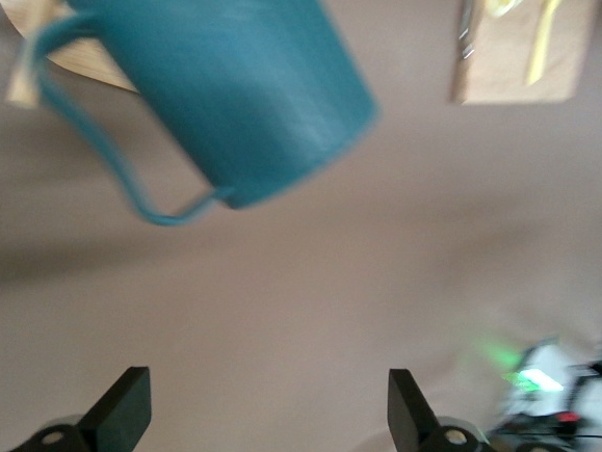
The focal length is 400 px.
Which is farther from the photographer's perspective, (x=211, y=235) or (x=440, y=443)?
(x=211, y=235)

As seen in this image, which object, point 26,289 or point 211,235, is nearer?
point 26,289

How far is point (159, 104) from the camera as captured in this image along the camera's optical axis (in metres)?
0.175

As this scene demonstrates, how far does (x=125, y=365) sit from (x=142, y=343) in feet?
0.096

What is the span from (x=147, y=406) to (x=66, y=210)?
26.5cm

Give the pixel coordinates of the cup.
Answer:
[221, 84]

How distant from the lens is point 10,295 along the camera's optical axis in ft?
1.136

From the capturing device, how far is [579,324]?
1.349 m

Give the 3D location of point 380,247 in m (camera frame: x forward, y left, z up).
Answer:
(0.613, -0.119, -0.033)

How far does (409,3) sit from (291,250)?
1.114ft

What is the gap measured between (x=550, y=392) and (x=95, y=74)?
1271 millimetres

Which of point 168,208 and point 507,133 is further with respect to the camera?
point 507,133

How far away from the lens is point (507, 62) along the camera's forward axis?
614 millimetres

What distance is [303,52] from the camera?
17.2cm

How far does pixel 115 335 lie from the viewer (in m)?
0.414

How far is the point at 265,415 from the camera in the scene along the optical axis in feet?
1.931

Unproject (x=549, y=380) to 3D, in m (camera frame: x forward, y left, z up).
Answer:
(1.079, -0.665, -0.415)

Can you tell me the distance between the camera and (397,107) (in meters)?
0.538
